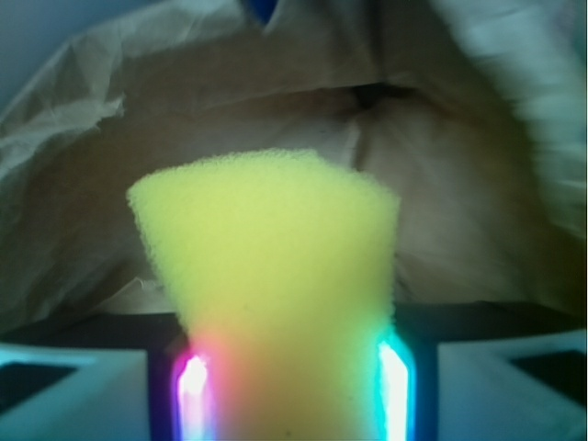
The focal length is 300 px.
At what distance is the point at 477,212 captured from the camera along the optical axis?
15.3 cm

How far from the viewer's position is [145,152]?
147mm

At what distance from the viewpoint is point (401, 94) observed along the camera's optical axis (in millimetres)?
152

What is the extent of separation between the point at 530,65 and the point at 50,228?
7.05 inches

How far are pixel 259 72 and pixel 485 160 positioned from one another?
0.383 feet

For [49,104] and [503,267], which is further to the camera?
[503,267]

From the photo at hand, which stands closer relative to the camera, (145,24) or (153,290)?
(145,24)

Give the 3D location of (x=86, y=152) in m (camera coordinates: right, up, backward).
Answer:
(-0.082, 0.031, -0.125)

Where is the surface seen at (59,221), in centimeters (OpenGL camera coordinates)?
(-10.3, 0.1, -13.6)

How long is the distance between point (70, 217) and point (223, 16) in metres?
0.12

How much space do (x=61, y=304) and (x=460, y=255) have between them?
223 mm

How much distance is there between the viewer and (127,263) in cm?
17.4

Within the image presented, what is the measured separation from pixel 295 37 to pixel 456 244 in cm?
12.6

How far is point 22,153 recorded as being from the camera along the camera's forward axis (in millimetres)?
89

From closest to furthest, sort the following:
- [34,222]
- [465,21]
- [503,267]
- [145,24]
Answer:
[465,21] < [145,24] < [34,222] < [503,267]

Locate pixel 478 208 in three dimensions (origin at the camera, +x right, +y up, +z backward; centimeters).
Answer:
(10.3, 0.9, -15.2)

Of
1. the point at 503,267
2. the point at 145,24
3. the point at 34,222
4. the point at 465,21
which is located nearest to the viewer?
the point at 465,21

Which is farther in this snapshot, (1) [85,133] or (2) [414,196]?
(2) [414,196]

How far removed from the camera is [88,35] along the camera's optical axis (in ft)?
0.27

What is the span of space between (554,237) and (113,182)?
0.21m

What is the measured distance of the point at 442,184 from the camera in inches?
6.21

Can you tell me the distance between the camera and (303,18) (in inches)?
3.26

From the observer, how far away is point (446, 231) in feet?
0.51
